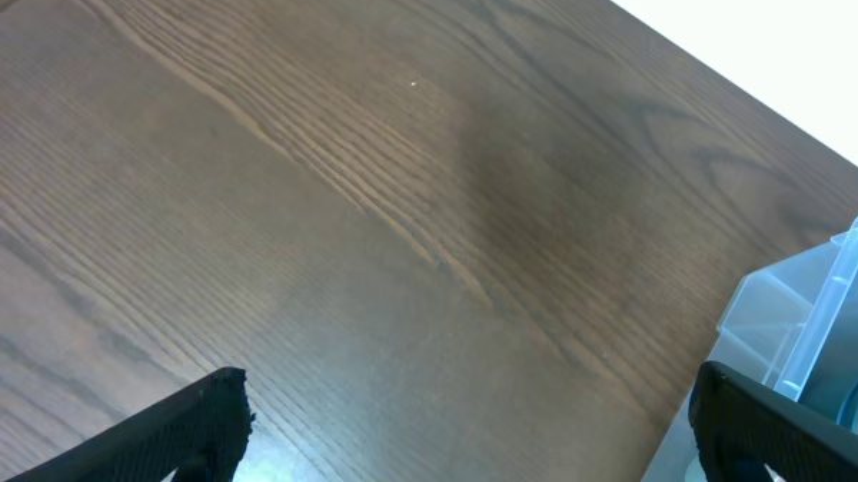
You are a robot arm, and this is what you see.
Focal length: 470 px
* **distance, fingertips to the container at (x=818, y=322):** 0.298 metres.
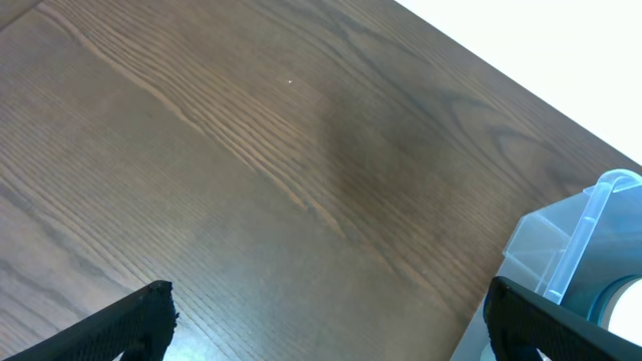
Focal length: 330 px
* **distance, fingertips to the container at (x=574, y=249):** 0.298 metres.
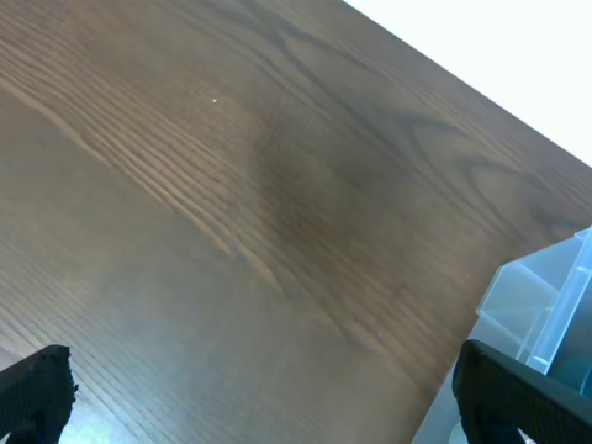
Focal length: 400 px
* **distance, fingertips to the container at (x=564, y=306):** 0.298 metres.
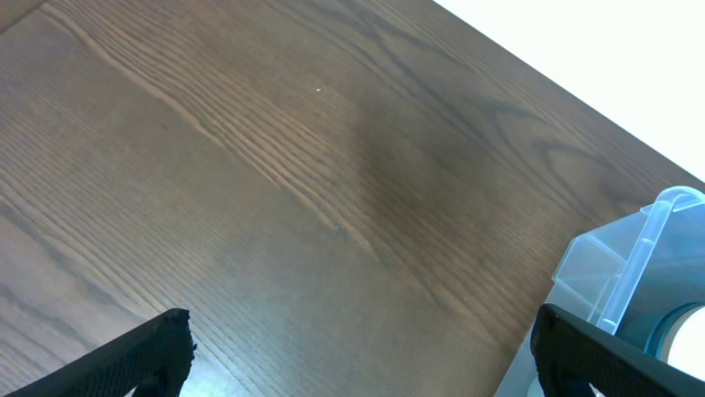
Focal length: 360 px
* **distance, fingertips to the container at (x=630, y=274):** 0.299 metres.
